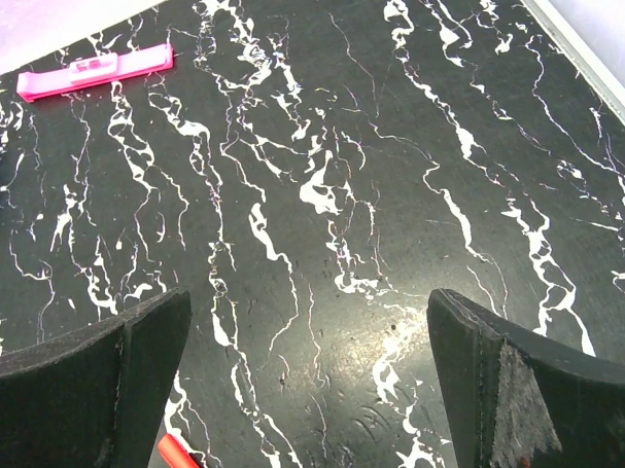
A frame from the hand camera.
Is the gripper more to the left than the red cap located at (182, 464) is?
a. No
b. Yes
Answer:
a
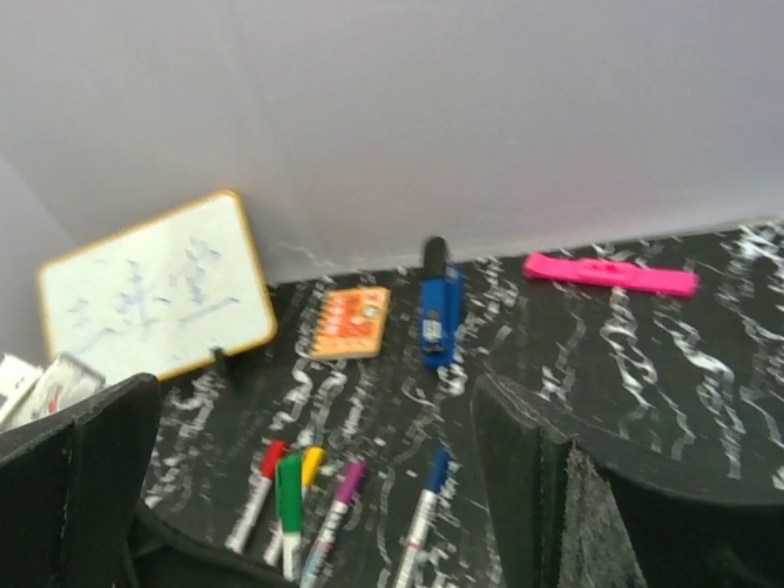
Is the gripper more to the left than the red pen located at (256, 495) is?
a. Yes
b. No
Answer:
b
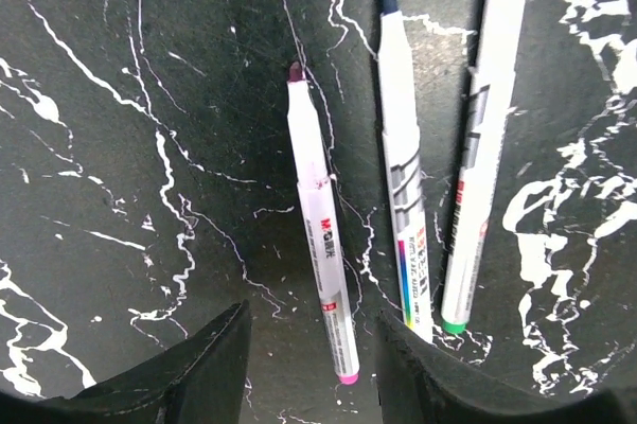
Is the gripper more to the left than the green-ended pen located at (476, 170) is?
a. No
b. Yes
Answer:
b
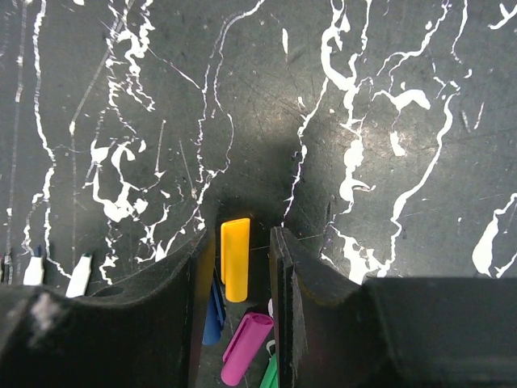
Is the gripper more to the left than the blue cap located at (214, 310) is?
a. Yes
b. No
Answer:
b
